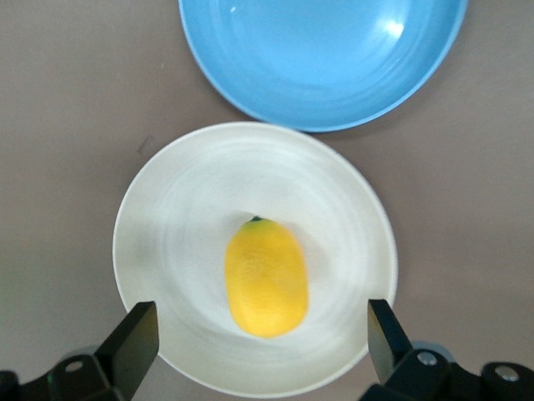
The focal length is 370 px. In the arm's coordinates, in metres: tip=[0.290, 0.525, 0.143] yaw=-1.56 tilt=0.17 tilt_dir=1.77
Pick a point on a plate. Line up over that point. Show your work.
Plate: at (170, 220)
Going straight down, the gripper lands at: (300, 221)
Offset right in the picture ≈ -0.110 m
Offset up in the picture ≈ 0.000 m
Picture right, in the arm's axes = (cos(yaw), sin(yaw)) = (cos(-1.56), sin(-1.56)) = (0.011, -1.000)
Picture up, in the arm's axes = (-sin(yaw), cos(yaw)) = (1.000, 0.011)
Move = offset right * picture right + offset up * picture up = -0.110 * (0.011, -1.000) + 0.000 * (1.000, 0.011) = (-0.001, 0.110) m
Goal = tip + move = (0.290, 0.525) + (-0.001, 0.110) = (0.289, 0.635) m
Length of the move = sqrt((-0.001)^2 + 0.110^2) = 0.110 m
Already lined up (within 0.02 m)? 0.110 >= 0.02, so no
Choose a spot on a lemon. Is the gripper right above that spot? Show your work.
Lemon: at (266, 277)
Going straight down, the gripper lands at: (300, 221)
Offset right in the picture ≈ -0.017 m
Offset up in the picture ≈ -0.024 m
Picture right, in the arm's axes = (cos(yaw), sin(yaw)) = (cos(-1.56), sin(-1.56)) = (0.011, -1.000)
Picture up, in the arm's axes = (-sin(yaw), cos(yaw)) = (1.000, 0.011)
Move = offset right * picture right + offset up * picture up = -0.017 * (0.011, -1.000) + (-0.024) * (1.000, 0.011) = (-0.024, 0.017) m
Goal = tip + move = (0.290, 0.525) + (-0.024, 0.017) = (0.266, 0.542) m
Length of the move = sqrt((-0.024)^2 + 0.017^2) = 0.029 m
Lined up (within 0.02 m)? 0.029 >= 0.02, so no
